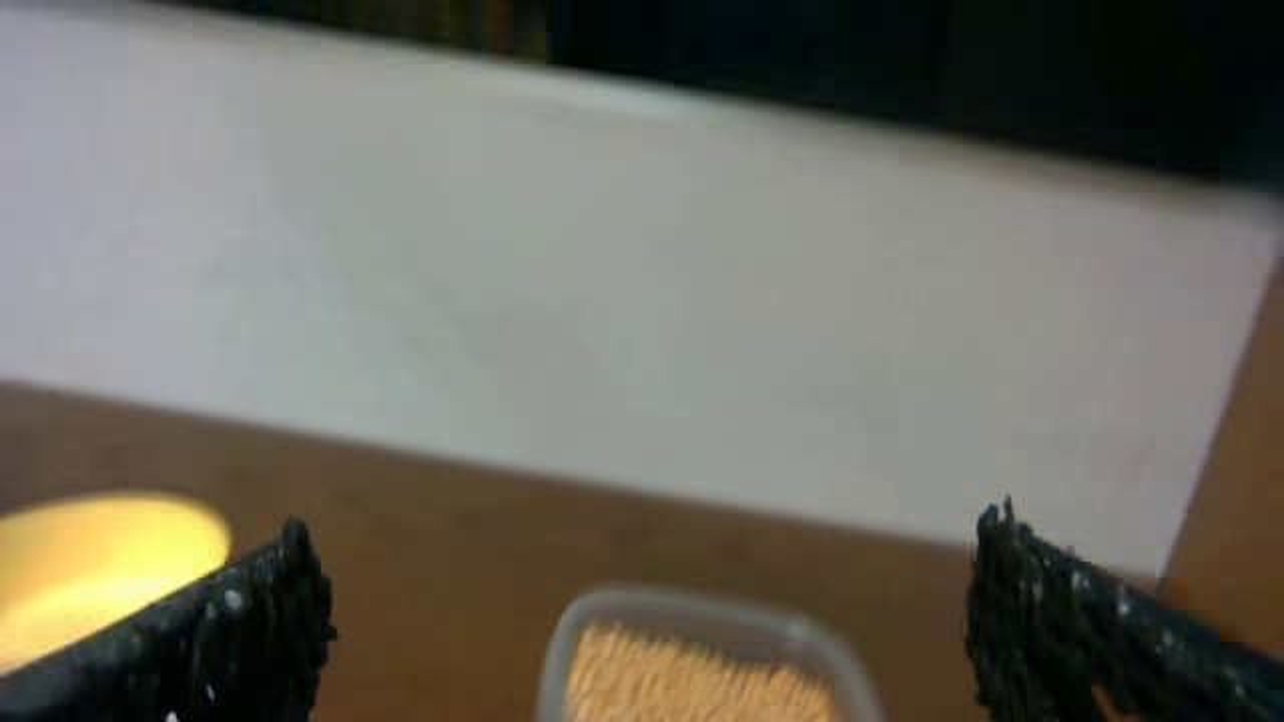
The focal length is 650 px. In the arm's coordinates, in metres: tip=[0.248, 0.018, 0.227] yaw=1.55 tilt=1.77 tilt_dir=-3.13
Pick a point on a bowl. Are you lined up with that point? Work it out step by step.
Bowl: at (103, 562)
Where the gripper would land if lowered straight down: below the picture
Error right in the picture ≈ -0.252 m
Error up in the picture ≈ 0.208 m
Picture right, in the arm's axes = (cos(yaw), sin(yaw)) = (cos(1.55), sin(1.55)) = (0.021, 1.000)
Picture up, in the arm's axes = (-sin(yaw), cos(yaw)) = (-1.000, 0.021)
Move = error right × picture right + error up × picture up = -0.252 × (0.021, 1.000) + 0.208 × (-1.000, 0.021) = (-0.213, -0.248) m
New position = tip + move = (0.248, 0.018) + (-0.213, -0.248) = (0.035, -0.230) m
Length of the move = √((-0.213)² + (-0.248)²) = 0.327 m
Lined up (within 0.02 m)? 0.327 ≥ 0.02, so no
